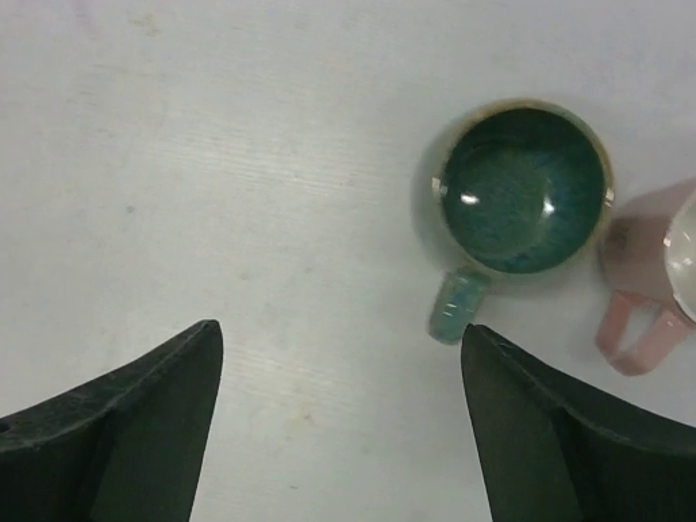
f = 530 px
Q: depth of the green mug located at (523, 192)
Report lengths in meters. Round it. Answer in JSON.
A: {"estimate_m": 0.34}
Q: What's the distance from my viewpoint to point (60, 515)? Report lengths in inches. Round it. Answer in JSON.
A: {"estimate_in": 3}
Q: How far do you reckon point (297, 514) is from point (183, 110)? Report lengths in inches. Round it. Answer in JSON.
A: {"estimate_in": 11}
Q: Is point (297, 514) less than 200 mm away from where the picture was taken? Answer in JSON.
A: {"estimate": false}
